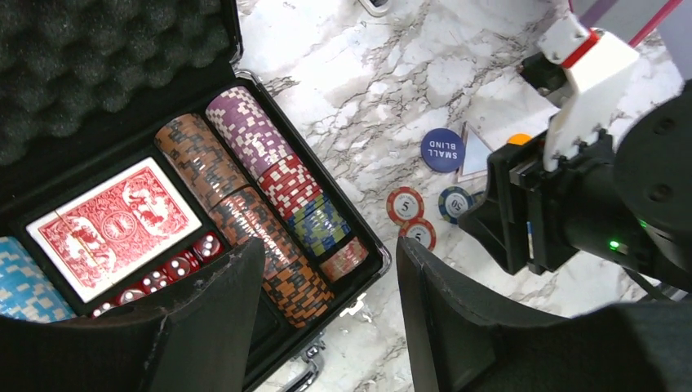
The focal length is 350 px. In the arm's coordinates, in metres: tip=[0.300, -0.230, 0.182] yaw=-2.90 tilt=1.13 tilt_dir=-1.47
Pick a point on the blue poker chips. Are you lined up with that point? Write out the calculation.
Blue poker chips: at (24, 285)
Where the gripper would land if lowered vertically: (289, 262)
Error right in the image: about -0.162 m
Error up in the image: about -0.017 m
Image right, in the arm's axes = (cos(yaw), sin(yaw)) = (cos(-2.90), sin(-2.90)) = (-0.971, -0.239)
Image up, in the arm's axes = (-sin(yaw), cos(yaw)) = (0.239, -0.971)
Move = error right * image right + error up * image up = -0.162 * (-0.971, -0.239) + (-0.017) * (0.239, -0.971) = (0.153, 0.055) m
Target = tip + move = (0.300, -0.230) + (0.153, 0.055) = (0.453, -0.175) m
Length of the move = sqrt(0.153^2 + 0.055^2) = 0.163 m
Lined up (within 0.02 m)? 0.163 >= 0.02, so no
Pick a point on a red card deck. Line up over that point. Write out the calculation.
Red card deck: at (113, 225)
Where the gripper would land if lowered vertically: (289, 262)
Error right in the image: about -0.124 m
Error up in the image: about 0.024 m
Image right, in the arm's axes = (cos(yaw), sin(yaw)) = (cos(-2.90), sin(-2.90)) = (-0.971, -0.239)
Image up, in the arm's axes = (-sin(yaw), cos(yaw)) = (0.239, -0.971)
Move = error right * image right + error up * image up = -0.124 * (-0.971, -0.239) + 0.024 * (0.239, -0.971) = (0.126, 0.006) m
Target = tip + move = (0.300, -0.230) + (0.126, 0.006) = (0.426, -0.224) m
Length of the move = sqrt(0.126^2 + 0.006^2) = 0.126 m
Lined up before moving (within 0.02 m)? 0.126 >= 0.02, so no
